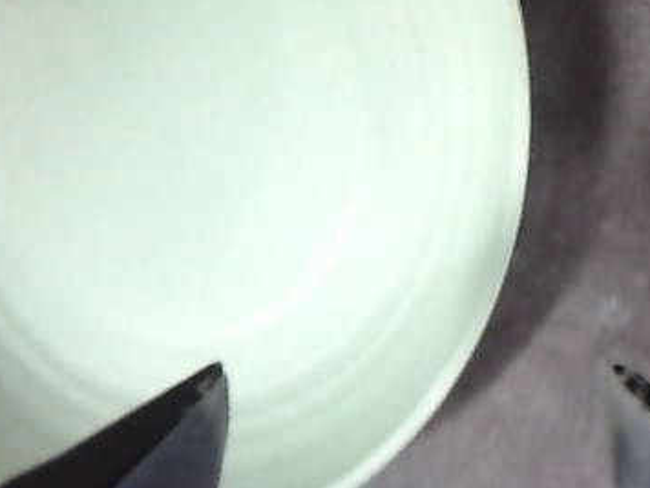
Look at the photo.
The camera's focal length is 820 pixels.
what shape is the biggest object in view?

Round, with a curved rim

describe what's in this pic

A pale green-white round dish sits on a mottled purplish-grey surface, with two dark pointed gripper tips showing at the bottom and right edges.

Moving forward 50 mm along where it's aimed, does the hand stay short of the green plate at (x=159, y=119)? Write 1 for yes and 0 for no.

1

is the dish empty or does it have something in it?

The part of the dish in view looks empty.

